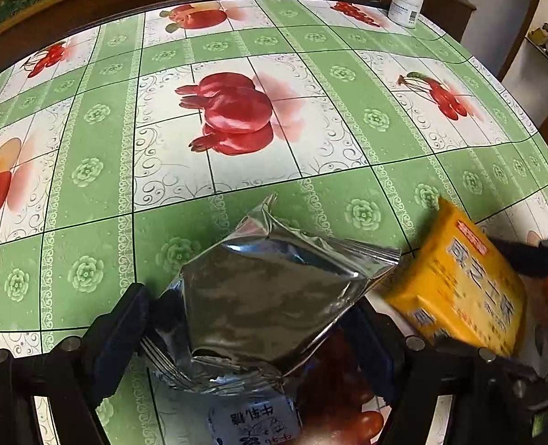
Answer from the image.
What is the Euclidean distance between the small white candy packet seen at (254,422) and the crinkled silver pouch seen at (270,299) in inches? No need to be exact. Answer in JSON.
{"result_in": 2}

What is the Euclidean distance between pixel (151,276) and pixel (96,124) in inches? No need to be exact. Answer in JSON.
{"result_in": 5}

What is the Euclidean distance between pixel (437,246) and pixel (34,159) in inches? No need to be exact. Answer in JSON.
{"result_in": 10}

What is the Euclidean distance between pixel (279,327) and pixel (326,408) in inches? No need to be exact. Answer in JSON.
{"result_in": 2}

Camera distance of the small white candy packet seen at (254,422) in inches? No need to be exact. Answer in JSON.
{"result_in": 3}

Does pixel (34,159) lie farther from the camera than pixel (279,327)? Answer in JSON.
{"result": true}

What's the additional depth of pixel (96,124) compared with pixel (437,246) in inches? No need to be exact. Answer in JSON.
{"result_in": 2}

